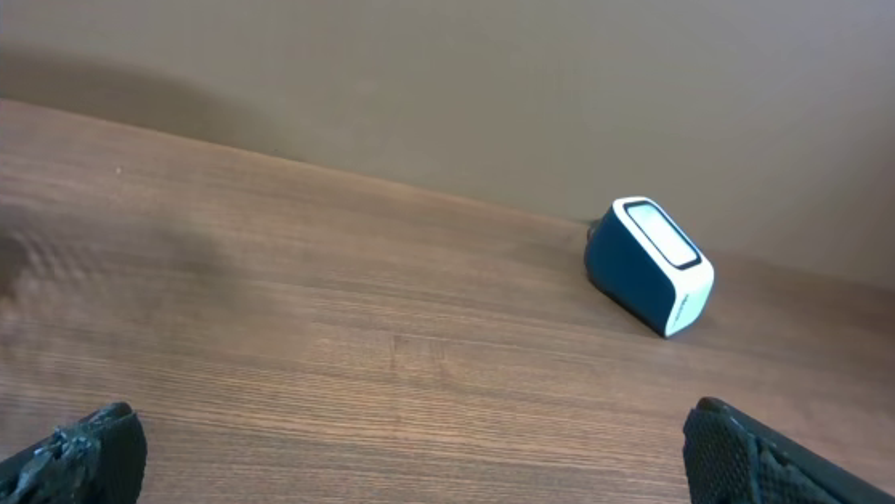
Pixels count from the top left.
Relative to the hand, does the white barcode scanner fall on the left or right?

right

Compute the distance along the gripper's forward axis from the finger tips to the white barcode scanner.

~356 millimeters

